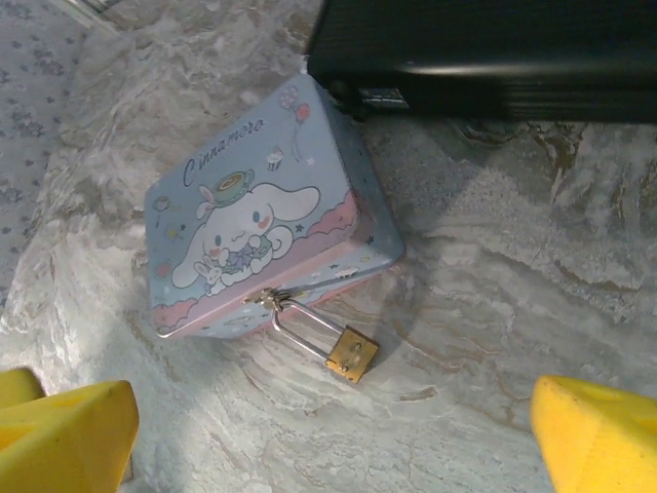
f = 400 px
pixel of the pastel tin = column 258, row 220
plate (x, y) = not in this picture
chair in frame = nope
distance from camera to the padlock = 260 mm
